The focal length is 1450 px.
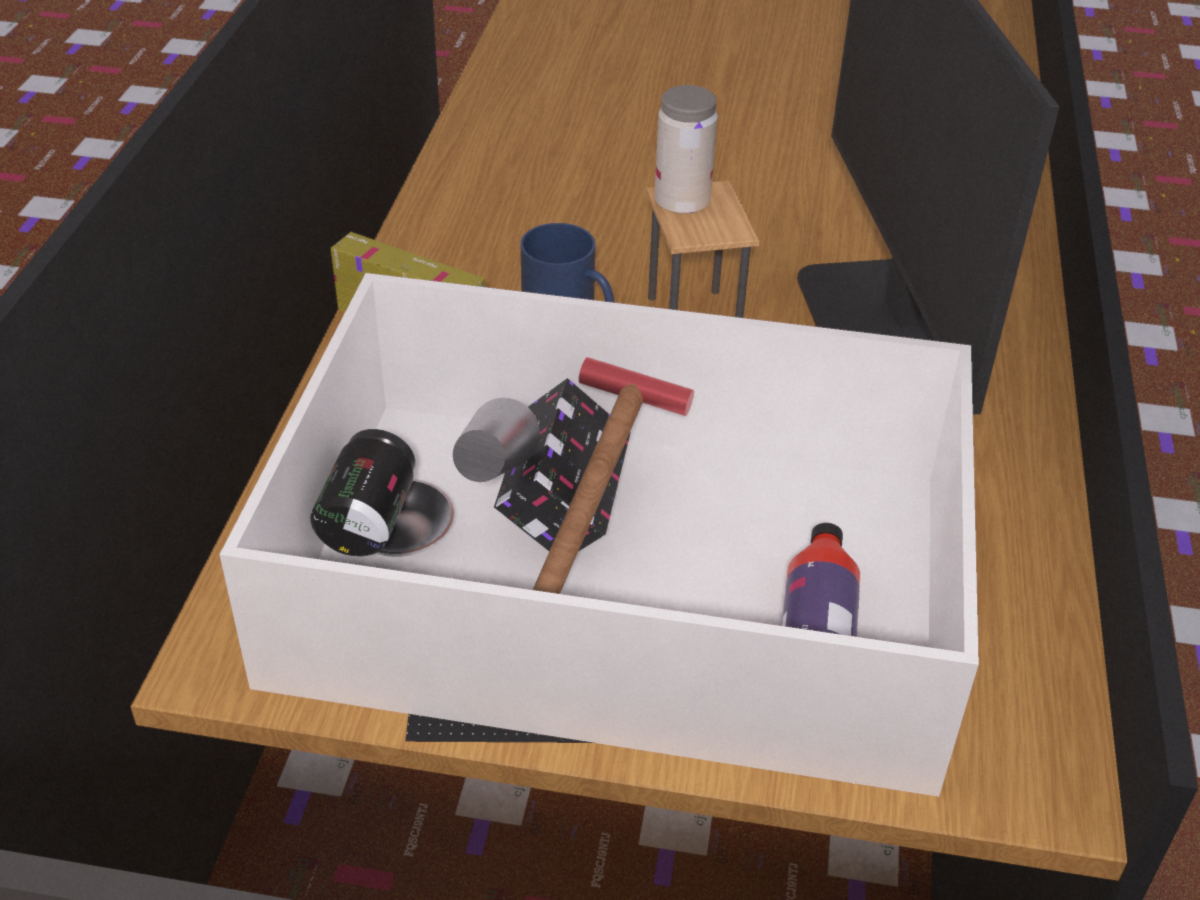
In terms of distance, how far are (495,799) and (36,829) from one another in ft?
2.734

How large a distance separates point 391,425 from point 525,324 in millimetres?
198

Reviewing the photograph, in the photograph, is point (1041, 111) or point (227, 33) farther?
point (227, 33)

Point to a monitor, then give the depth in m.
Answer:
(935, 175), 1.486 m

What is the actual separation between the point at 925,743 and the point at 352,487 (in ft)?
1.805

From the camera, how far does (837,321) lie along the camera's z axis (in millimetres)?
1678

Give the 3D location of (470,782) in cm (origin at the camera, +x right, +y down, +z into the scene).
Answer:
(-20.7, 53.1, 231.0)

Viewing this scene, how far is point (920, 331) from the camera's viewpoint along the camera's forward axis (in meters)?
1.666

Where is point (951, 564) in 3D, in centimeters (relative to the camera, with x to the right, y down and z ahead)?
(30.1, 9.8, 124.1)

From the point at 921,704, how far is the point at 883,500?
14.41 inches

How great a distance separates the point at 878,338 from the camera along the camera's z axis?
139.1cm

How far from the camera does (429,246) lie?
70.65 inches

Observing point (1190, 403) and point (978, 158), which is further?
point (1190, 403)

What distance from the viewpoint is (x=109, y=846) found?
1802 mm

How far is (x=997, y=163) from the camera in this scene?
4.357ft

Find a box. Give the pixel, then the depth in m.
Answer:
(558, 467), 1.356 m

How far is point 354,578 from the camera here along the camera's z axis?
1152 millimetres

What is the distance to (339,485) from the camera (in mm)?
1324
